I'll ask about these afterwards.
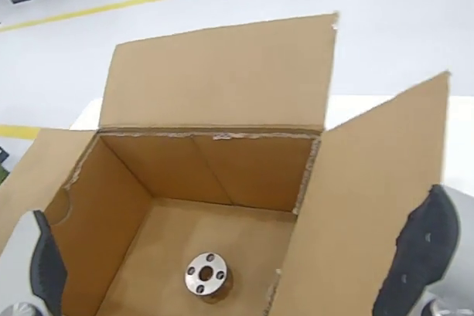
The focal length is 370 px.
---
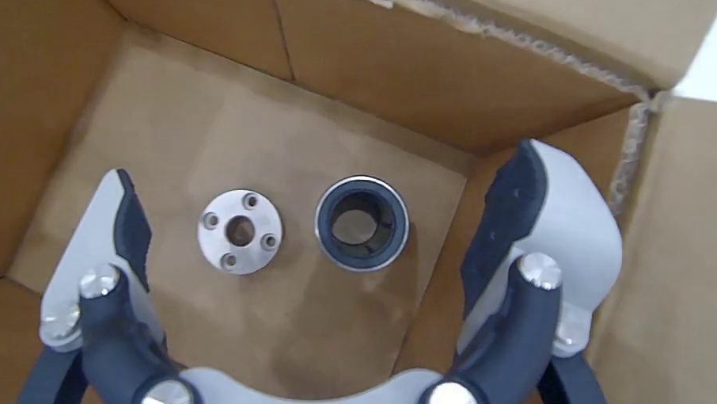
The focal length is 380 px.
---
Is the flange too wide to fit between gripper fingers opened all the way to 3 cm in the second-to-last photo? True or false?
true
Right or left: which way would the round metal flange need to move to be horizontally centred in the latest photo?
right
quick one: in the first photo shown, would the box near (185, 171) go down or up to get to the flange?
down
